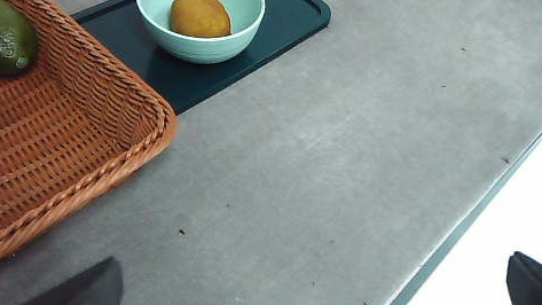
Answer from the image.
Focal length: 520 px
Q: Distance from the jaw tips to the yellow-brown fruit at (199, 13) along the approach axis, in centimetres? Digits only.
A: 40.8
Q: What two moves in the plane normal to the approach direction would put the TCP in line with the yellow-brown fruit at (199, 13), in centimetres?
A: left 11.4, up 1.4
